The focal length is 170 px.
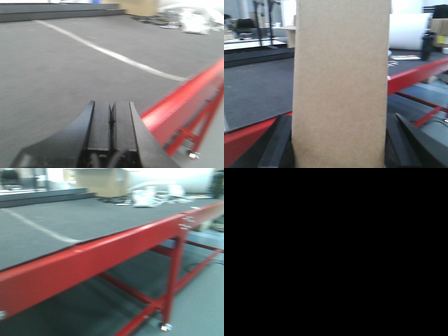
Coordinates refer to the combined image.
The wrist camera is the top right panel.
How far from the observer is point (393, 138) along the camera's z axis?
0.278 feet

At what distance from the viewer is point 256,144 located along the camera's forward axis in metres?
0.080

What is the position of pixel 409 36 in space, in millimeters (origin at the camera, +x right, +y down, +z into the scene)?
(787, -455, 1845)

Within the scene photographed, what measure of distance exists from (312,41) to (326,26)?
0.036ft

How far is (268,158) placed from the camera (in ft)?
0.228

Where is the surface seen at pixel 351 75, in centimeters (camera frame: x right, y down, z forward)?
(0.9, -0.2, 9.4)

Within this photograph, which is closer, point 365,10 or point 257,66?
point 365,10

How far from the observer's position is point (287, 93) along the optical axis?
871mm

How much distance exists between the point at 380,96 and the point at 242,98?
2.567 feet

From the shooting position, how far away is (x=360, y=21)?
0.090 metres

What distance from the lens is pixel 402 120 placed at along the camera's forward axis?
10.4cm

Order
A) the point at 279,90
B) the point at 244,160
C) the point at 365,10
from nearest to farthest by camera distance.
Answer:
1. the point at 244,160
2. the point at 365,10
3. the point at 279,90

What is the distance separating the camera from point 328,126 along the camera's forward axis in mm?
94

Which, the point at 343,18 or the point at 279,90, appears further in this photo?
the point at 279,90

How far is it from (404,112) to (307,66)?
7.595ft

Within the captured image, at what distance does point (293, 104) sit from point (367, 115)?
40mm

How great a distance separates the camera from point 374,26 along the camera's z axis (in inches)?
3.53
